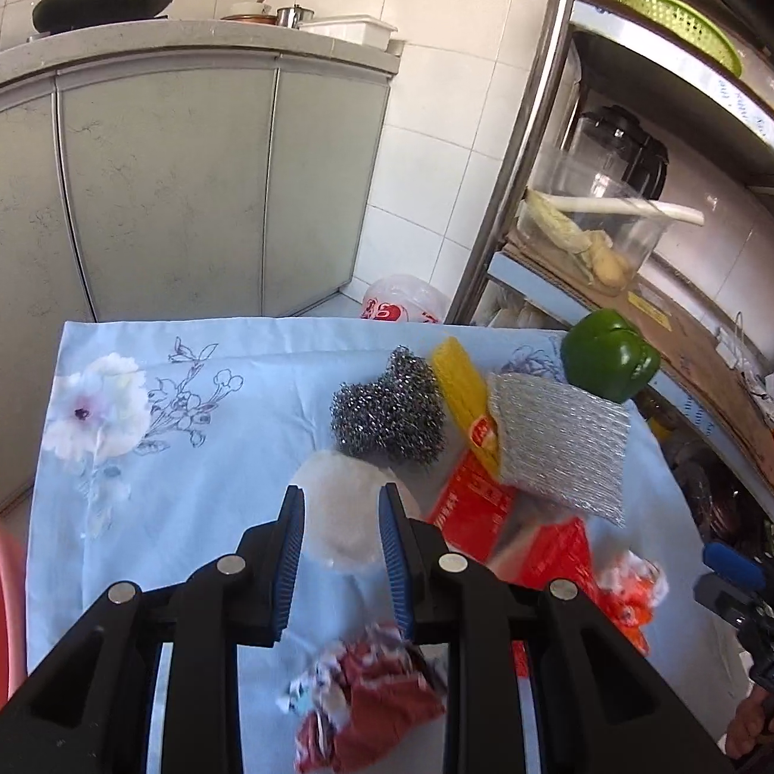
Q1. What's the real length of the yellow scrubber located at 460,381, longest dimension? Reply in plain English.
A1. Approximately 7.0 centimetres.

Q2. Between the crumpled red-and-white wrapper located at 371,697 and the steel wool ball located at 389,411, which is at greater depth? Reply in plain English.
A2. The steel wool ball is the farther one.

